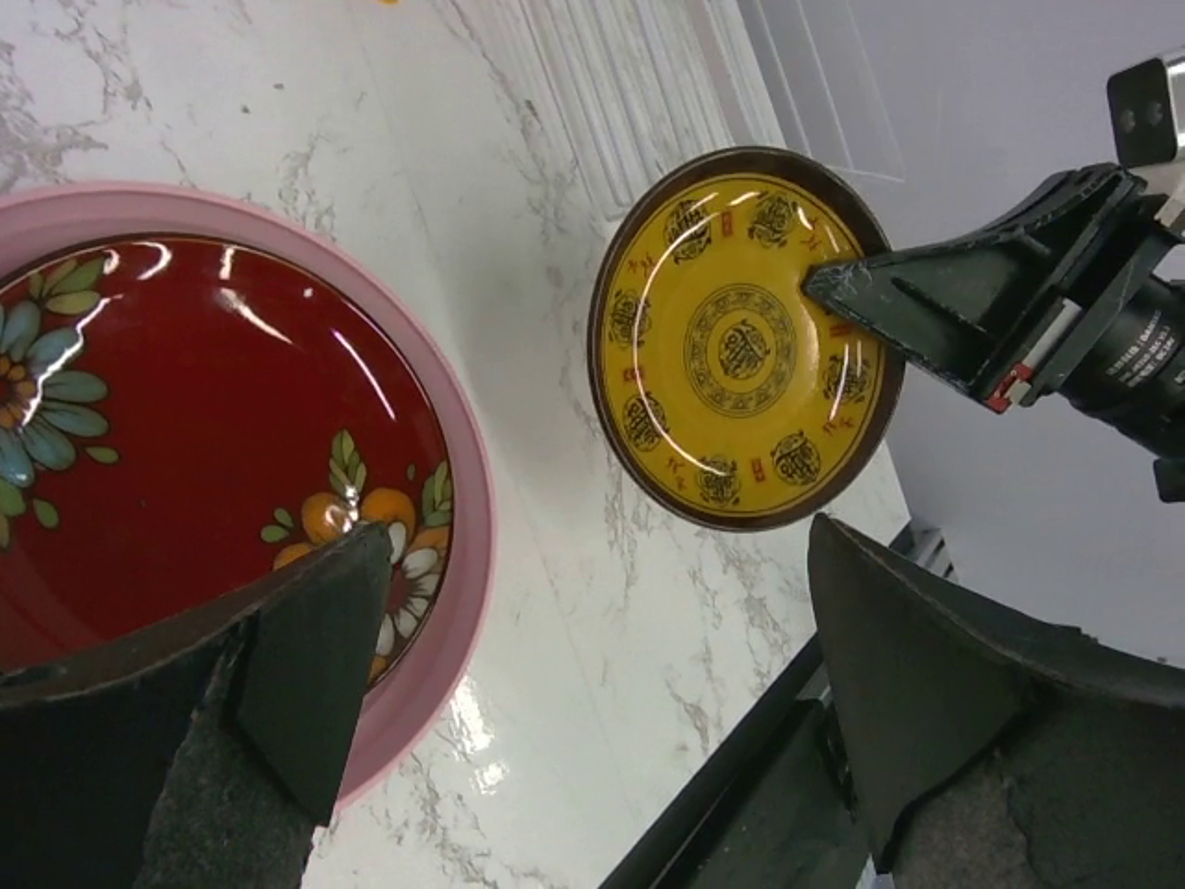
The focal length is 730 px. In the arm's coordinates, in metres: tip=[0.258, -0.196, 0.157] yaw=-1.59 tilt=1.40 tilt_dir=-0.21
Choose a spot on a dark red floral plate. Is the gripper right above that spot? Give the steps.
Dark red floral plate: at (208, 415)
Where the gripper would land: (273, 630)
Offset right in the image: about -0.040 m
Offset up in the image: about 0.060 m
Image right, in the arm's axes = (cos(yaw), sin(yaw)) = (cos(-1.59), sin(-1.59)) = (-0.019, -1.000)
Image up, in the arm's axes = (-sin(yaw), cos(yaw)) = (1.000, -0.019)
Move = offset right * image right + offset up * image up = -0.040 * (-0.019, -1.000) + 0.060 * (1.000, -0.019) = (0.061, 0.039) m
Target = tip + move = (0.258, -0.196) + (0.061, 0.039) = (0.319, -0.157) m
Distance to move = sqrt(0.061^2 + 0.039^2) = 0.072 m
Lined up (within 0.02 m)? 0.072 >= 0.02, so no
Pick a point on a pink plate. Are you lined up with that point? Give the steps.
Pink plate: at (50, 221)
Where the gripper would land: (273, 630)
Offset right in the image: about -0.095 m
Offset up in the image: about 0.094 m
Image right, in the arm's axes = (cos(yaw), sin(yaw)) = (cos(-1.59), sin(-1.59)) = (-0.019, -1.000)
Image up, in the arm's axes = (-sin(yaw), cos(yaw)) = (1.000, -0.019)
Move = offset right * image right + offset up * image up = -0.095 * (-0.019, -1.000) + 0.094 * (1.000, -0.019) = (0.096, 0.093) m
Target = tip + move = (0.258, -0.196) + (0.096, 0.093) = (0.354, -0.103) m
Distance to move = sqrt(0.096^2 + 0.093^2) = 0.134 m
Lined up (within 0.02 m)? 0.134 >= 0.02, so no
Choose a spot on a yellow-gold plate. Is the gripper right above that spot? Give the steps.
Yellow-gold plate: at (743, 399)
Where the gripper would land: (273, 630)
Offset right in the image: about 0.127 m
Offset up in the image: about 0.096 m
Image right, in the arm's axes = (cos(yaw), sin(yaw)) = (cos(-1.59), sin(-1.59)) = (-0.019, -1.000)
Image up, in the arm's axes = (-sin(yaw), cos(yaw)) = (1.000, -0.019)
Move = offset right * image right + offset up * image up = 0.127 * (-0.019, -1.000) + 0.096 * (1.000, -0.019) = (0.094, -0.129) m
Target = tip + move = (0.258, -0.196) + (0.094, -0.129) = (0.352, -0.325) m
Distance to move = sqrt(0.094^2 + (-0.129)^2) = 0.160 m
Lined up (within 0.02 m)? 0.160 >= 0.02, so no
